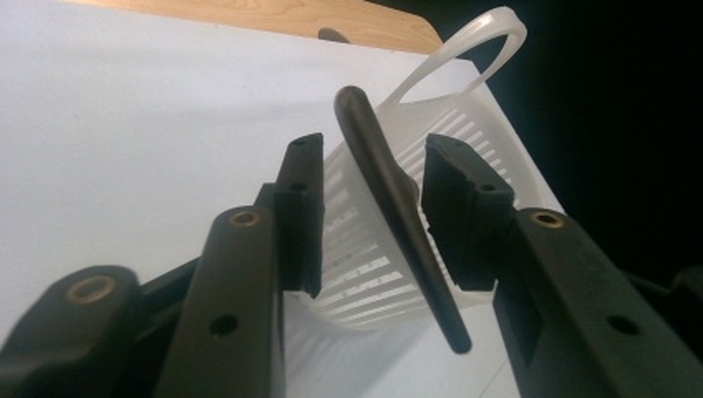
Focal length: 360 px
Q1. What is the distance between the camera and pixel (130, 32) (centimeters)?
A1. around 20.1 cm

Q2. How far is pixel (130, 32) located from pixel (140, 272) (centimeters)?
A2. around 13.9 cm

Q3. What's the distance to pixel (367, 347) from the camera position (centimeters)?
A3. around 20.1 cm

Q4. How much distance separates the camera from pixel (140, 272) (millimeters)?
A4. around 151 mm

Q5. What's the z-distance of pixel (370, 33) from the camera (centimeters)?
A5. around 41.6 cm

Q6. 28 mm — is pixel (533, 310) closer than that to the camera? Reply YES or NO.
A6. NO

